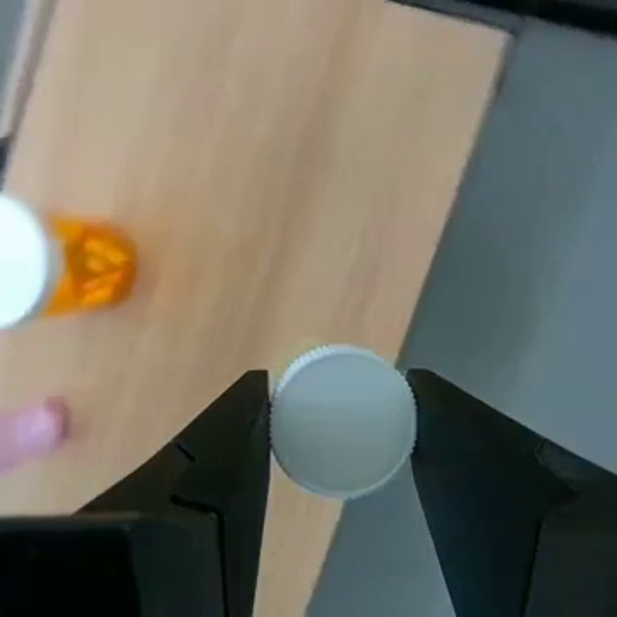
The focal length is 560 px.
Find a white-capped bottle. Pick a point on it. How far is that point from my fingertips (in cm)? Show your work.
Where the fingertips would meet: at (355, 402), depth ≈ 10.9 cm
White-capped bottle: at (341, 420), depth ≈ 9.6 cm
Forward = object depth − fingertip depth = 9.6 − 10.9 = -1.3 cm
Right of the fingertips ≈ -0.4 cm
Down from the fingertips ≈ 0.1 cm
Straight-line distance = √(forward² + right² + down²) = √((-1.3)² + (-0.4)² + 0.1²) = 1.4 cm
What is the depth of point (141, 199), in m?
0.248
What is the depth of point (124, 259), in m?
0.240
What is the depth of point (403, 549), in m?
0.287
